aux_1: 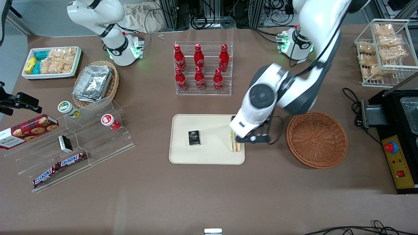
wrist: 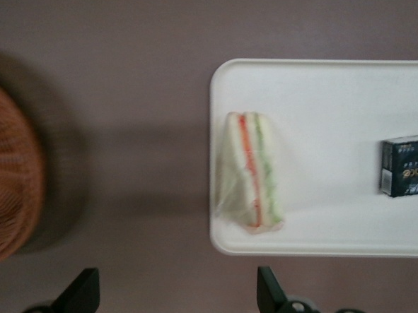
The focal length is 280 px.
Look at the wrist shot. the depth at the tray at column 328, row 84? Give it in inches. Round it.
Around 13in.
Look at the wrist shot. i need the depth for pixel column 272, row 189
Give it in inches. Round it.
About 12in from the camera.
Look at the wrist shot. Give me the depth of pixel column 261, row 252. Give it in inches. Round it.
It's 16in away.
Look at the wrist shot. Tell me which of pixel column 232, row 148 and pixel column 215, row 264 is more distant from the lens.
The more distant is pixel column 215, row 264.
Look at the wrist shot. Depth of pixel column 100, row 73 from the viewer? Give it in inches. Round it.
Looks like 14in.
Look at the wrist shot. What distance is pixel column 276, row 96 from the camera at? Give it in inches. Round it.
Close to 14in.
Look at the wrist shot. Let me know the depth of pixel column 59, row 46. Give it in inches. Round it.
It's 14in away.
